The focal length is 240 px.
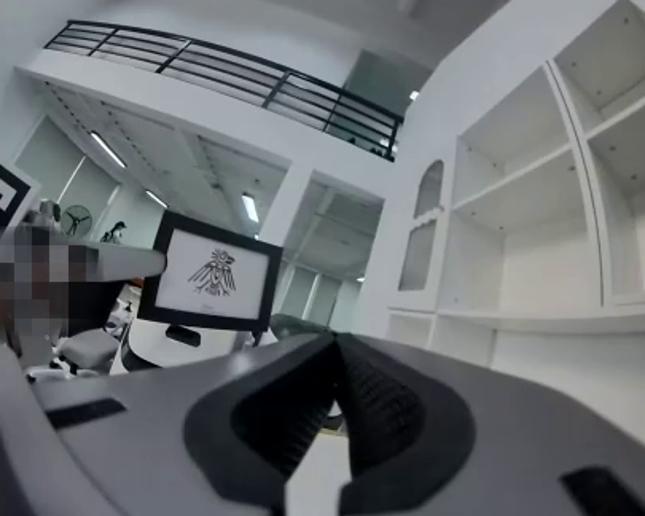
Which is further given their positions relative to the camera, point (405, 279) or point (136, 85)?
point (136, 85)

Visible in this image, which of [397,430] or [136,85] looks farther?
[136,85]

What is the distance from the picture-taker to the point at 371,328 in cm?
154.0

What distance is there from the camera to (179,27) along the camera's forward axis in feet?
7.890

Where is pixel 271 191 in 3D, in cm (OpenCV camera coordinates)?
(-77.1, -96.7, 344.7)

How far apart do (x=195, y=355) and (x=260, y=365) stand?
1.292 metres

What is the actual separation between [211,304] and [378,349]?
0.697 feet

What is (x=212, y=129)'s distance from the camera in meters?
2.021

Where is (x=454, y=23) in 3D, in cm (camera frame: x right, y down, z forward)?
(198.7, -348.3, 223.0)

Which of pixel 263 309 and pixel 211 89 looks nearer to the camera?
pixel 263 309

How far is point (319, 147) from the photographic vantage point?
2190 millimetres

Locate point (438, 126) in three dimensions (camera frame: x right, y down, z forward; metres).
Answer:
(0.858, -0.948, 1.467)

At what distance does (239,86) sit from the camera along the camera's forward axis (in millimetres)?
2274

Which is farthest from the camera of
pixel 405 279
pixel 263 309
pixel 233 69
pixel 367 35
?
pixel 367 35

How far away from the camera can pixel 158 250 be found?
0.697 ft

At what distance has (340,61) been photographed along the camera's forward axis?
2.894 meters

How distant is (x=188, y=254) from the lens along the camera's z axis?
0.234 m

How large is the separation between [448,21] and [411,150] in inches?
110.35

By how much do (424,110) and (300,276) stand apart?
485.9 centimetres

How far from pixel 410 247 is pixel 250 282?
2.265ft

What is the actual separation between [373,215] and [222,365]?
3.028m

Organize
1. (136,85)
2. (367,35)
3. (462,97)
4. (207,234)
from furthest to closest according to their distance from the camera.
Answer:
(367,35)
(136,85)
(462,97)
(207,234)

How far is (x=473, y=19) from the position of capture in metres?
2.070
